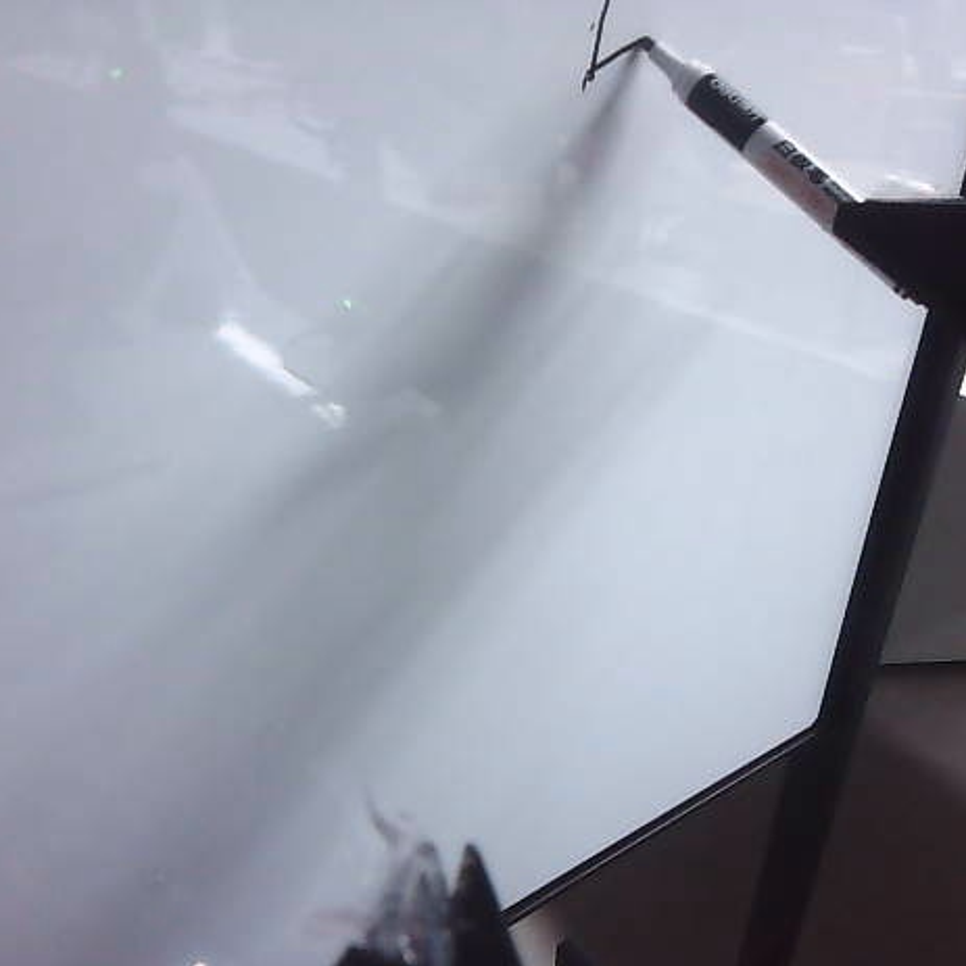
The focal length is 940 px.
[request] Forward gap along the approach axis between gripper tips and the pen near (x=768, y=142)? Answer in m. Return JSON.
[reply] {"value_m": 0.275}
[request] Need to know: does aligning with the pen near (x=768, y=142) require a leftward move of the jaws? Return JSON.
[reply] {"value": false}
